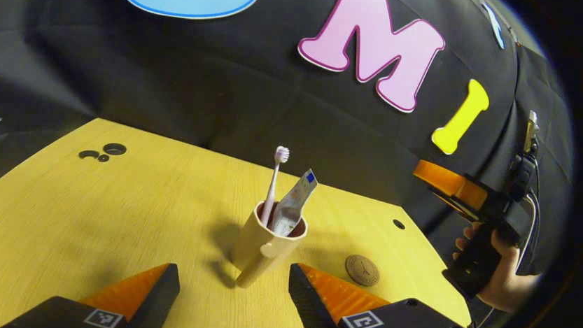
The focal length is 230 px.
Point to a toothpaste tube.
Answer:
(295,203)

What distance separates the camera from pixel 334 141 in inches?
21.63

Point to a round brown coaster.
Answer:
[362, 270]

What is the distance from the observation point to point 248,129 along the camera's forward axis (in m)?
0.499

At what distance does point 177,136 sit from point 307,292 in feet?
1.622

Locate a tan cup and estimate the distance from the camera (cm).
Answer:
(264,247), 21.3 cm

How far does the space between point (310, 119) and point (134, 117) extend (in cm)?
41.5

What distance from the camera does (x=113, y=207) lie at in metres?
0.239

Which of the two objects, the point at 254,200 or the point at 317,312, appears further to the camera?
the point at 254,200

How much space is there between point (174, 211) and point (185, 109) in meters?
0.269

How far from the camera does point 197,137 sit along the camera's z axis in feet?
1.615

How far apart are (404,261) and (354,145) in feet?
1.155

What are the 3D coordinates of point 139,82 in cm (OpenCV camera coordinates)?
(-31.3, -20.7, 37.1)

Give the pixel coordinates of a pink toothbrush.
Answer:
(275,182)

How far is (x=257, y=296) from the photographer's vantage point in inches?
9.22

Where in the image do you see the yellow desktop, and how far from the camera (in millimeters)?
(85, 220), 189 millimeters

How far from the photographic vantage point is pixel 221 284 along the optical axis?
227 millimetres

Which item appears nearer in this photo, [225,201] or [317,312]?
[317,312]

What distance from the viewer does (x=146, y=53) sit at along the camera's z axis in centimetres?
33.3

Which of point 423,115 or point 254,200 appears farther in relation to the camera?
point 423,115

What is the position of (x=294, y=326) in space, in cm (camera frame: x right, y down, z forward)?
(2.0, 22.6, 21.0)

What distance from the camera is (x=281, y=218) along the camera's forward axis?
0.895 feet
